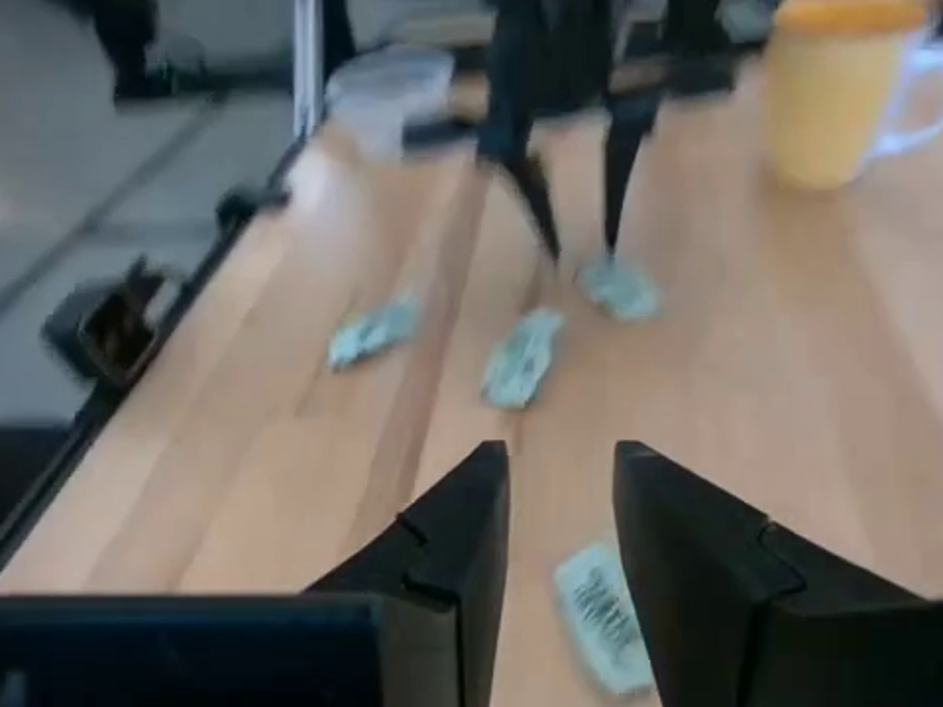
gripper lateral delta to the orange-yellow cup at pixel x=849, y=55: 0.187 m right
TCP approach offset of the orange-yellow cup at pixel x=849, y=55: 0.296 m
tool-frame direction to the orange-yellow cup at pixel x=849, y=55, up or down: up
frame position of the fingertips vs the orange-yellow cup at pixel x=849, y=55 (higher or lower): lower
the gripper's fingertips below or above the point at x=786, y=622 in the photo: above
